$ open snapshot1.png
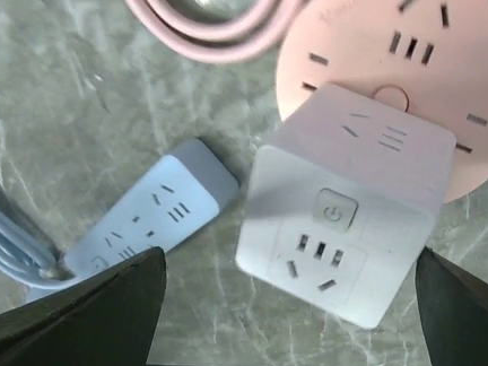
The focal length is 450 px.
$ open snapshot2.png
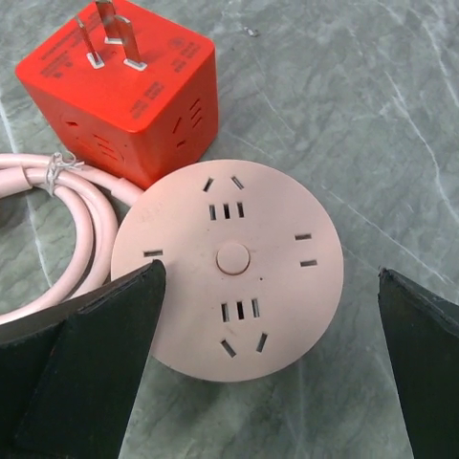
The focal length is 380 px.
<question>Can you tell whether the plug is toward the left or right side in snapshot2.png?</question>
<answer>Left</answer>
